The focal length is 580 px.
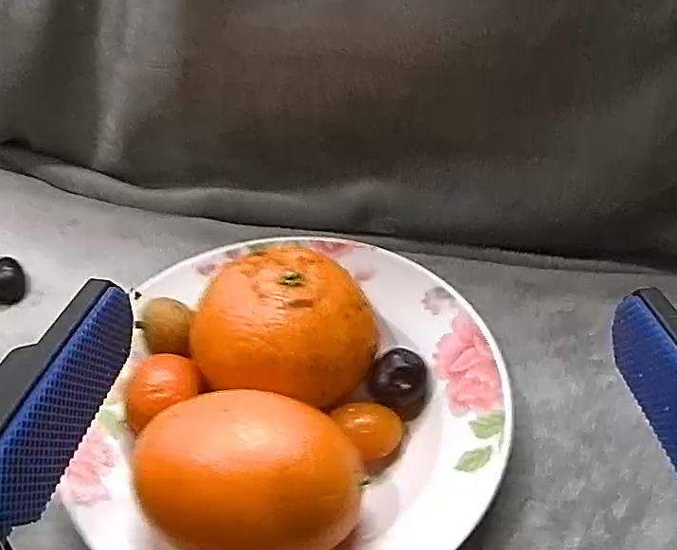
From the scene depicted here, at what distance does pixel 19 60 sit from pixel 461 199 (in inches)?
11.22

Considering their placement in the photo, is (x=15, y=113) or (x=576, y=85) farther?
(x=15, y=113)

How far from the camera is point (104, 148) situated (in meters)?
0.366

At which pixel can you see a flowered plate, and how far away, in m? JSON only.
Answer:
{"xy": [474, 402], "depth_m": 0.216}

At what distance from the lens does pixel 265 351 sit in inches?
8.23

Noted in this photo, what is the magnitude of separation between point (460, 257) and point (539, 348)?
0.241 feet

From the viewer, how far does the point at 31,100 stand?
349 mm

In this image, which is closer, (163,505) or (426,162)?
(163,505)

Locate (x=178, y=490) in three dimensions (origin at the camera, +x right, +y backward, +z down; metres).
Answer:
(-0.049, -0.168, 0.069)

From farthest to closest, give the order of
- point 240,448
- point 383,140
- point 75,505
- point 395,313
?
1. point 383,140
2. point 395,313
3. point 75,505
4. point 240,448

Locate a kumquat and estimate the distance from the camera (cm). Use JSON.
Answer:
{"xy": [370, 431], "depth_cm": 21.5}

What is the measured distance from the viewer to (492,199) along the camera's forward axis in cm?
28.3

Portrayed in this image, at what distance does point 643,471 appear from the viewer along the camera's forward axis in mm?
202

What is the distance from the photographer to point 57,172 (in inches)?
15.43

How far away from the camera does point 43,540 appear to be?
20.9cm

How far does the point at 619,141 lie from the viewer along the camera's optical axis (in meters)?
0.234

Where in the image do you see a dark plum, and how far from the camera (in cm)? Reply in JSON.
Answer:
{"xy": [399, 381], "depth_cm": 22.5}

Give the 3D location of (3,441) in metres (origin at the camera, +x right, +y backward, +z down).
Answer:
(-0.047, -0.072, 0.027)

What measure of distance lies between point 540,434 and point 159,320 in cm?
16.3

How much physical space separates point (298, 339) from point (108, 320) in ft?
0.357
